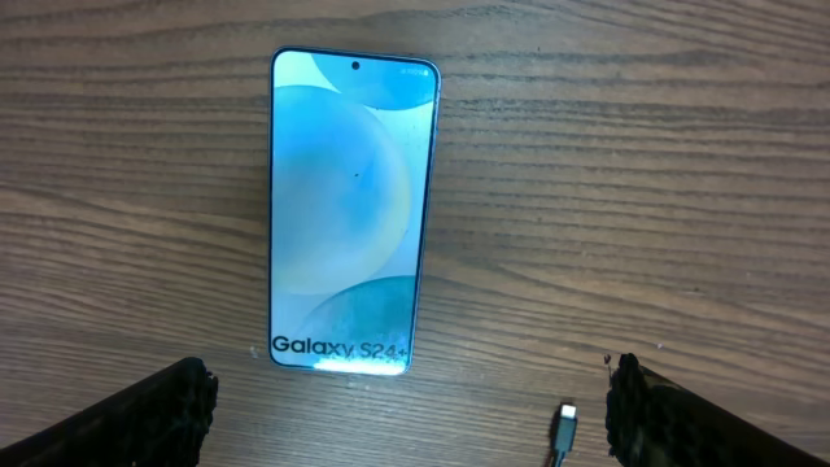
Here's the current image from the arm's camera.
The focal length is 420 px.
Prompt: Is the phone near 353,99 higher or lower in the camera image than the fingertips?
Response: higher

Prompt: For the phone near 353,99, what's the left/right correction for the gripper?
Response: left by 2.7 centimetres

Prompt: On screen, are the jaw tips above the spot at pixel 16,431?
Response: yes

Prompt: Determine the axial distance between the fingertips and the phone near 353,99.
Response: 12.3 centimetres

